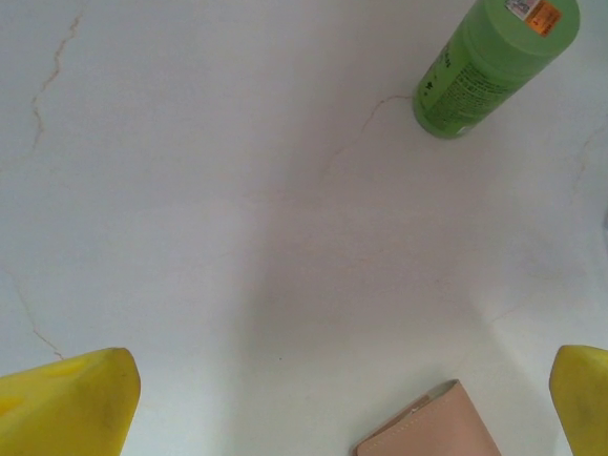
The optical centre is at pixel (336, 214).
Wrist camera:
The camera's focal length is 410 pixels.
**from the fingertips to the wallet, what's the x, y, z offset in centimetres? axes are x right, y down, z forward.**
(5.2, 8.9, 13.7)

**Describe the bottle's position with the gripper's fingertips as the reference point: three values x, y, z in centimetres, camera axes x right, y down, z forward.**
(7.5, -11.3, 10.5)

